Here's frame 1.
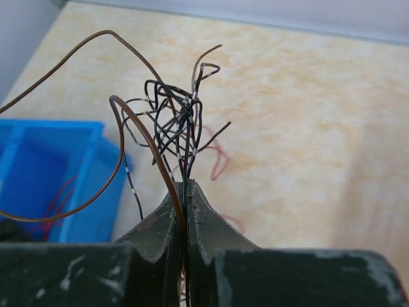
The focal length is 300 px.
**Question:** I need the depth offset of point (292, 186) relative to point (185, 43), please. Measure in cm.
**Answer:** -14.2 centimetres.

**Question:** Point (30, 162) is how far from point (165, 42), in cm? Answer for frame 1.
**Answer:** 32.9 centimetres.

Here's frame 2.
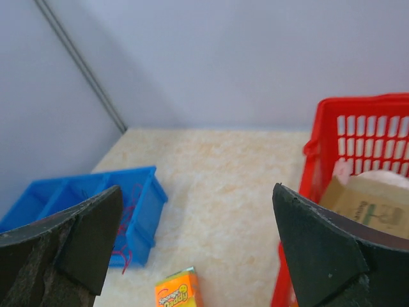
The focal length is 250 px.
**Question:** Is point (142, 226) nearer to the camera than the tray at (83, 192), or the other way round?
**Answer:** Point (142, 226).

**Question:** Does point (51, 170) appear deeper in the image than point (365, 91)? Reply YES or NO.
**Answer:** YES.

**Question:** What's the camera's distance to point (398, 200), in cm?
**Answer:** 36.3 centimetres.

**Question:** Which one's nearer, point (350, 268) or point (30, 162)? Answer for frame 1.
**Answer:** Point (350, 268).

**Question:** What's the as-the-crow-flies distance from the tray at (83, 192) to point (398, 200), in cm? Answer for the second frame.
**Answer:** 78.0 centimetres.

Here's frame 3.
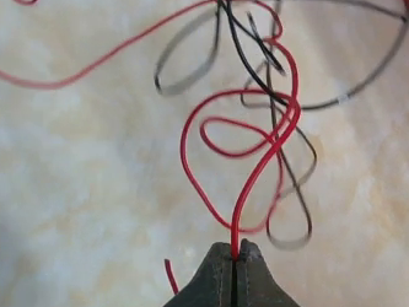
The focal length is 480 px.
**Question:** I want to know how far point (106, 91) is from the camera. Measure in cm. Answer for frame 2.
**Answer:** 101.0 centimetres.

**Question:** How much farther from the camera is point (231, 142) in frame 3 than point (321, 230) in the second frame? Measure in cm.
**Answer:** 21.5 centimetres.

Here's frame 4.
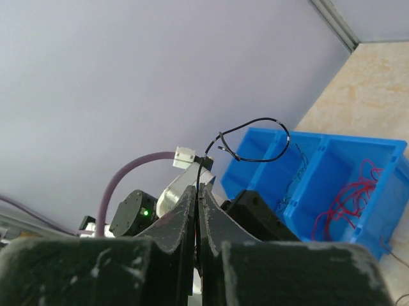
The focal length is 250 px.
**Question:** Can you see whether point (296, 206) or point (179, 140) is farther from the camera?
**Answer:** Point (179, 140).

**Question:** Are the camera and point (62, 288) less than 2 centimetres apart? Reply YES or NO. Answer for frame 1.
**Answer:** NO.

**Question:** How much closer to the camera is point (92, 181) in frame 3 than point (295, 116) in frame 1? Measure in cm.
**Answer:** 18.0 centimetres.

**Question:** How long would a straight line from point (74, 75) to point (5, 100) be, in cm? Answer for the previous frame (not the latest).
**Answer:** 3.9 centimetres.

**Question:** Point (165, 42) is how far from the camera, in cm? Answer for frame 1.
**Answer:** 57.2 centimetres.

